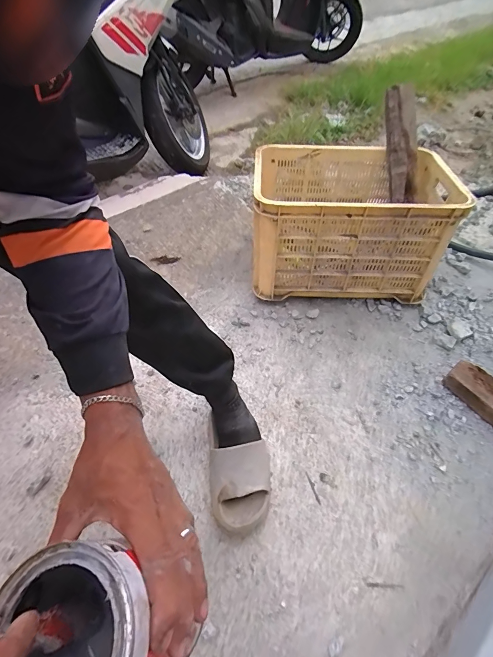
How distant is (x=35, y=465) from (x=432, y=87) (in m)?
2.68

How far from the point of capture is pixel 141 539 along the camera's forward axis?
243mm

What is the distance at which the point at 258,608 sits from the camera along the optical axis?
0.58 metres

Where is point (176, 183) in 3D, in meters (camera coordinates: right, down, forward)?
(-0.298, -0.615, 1.444)

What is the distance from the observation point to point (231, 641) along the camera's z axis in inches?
21.87

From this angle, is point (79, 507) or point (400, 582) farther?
point (400, 582)

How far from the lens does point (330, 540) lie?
0.64 m

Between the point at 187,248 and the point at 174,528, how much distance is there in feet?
3.41

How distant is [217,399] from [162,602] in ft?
1.58

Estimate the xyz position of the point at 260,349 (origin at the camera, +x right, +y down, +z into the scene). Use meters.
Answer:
(0.038, 0.057, 0.931)

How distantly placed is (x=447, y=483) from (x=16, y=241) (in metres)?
0.84

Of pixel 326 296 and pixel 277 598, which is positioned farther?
pixel 326 296

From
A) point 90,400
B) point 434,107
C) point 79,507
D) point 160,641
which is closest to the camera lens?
point 160,641

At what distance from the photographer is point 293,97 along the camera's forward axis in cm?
232.0

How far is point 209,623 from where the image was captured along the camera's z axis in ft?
1.87

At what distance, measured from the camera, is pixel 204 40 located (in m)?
1.89

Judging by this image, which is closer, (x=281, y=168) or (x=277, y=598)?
(x=277, y=598)

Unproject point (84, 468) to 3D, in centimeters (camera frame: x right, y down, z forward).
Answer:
(-13.2, 11.5, 28.0)

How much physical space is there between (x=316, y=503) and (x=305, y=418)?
0.599ft

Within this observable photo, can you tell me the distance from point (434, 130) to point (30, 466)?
2252 millimetres

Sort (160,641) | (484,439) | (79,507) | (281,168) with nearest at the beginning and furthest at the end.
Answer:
(160,641) < (79,507) < (484,439) < (281,168)

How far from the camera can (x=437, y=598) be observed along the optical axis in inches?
23.31

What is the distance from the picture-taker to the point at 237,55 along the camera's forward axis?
2155mm
